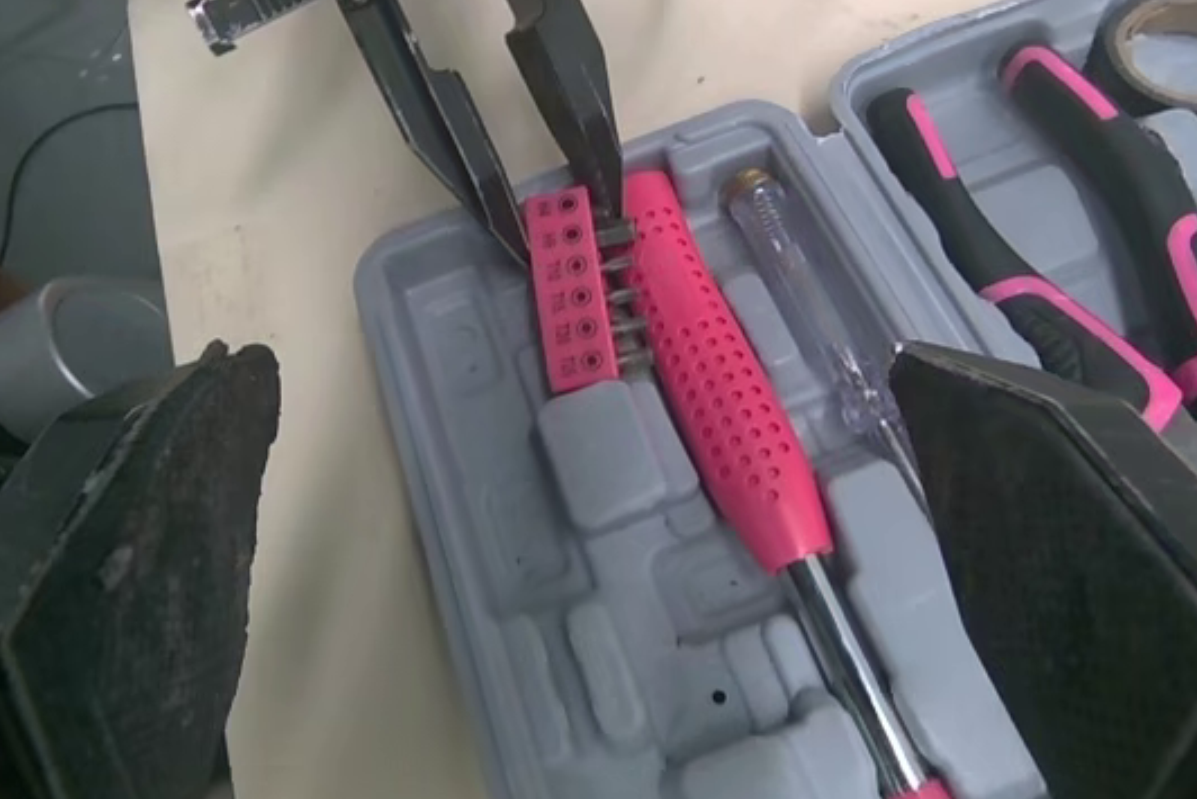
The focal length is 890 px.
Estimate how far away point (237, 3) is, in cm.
19.0
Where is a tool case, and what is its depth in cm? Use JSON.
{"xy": [642, 685], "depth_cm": 17.4}
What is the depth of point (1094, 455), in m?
0.066
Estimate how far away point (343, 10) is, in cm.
19.4
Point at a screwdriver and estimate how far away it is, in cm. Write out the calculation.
Location: (736, 431)
Edges: (736, 530), (817, 491)
Apparent span = √((817 - 736)² + (530 - 491)²) = 90 px
Physical span ≈ 1.8 cm
Distance = focal length × physical span / apparent span = 890 × 1.8 / 90 = 17.8 cm
